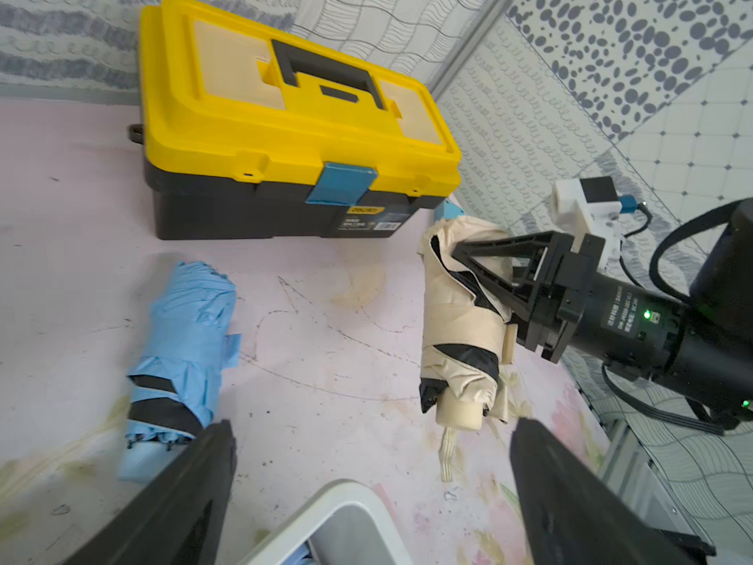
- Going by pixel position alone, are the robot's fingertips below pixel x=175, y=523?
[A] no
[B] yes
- A
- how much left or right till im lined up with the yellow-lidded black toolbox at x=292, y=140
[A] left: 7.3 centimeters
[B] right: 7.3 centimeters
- A
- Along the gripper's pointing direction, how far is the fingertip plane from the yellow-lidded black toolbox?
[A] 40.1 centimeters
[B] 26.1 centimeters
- B
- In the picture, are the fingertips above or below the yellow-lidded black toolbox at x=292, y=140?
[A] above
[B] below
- B
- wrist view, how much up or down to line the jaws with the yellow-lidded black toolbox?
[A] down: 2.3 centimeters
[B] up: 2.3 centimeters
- B
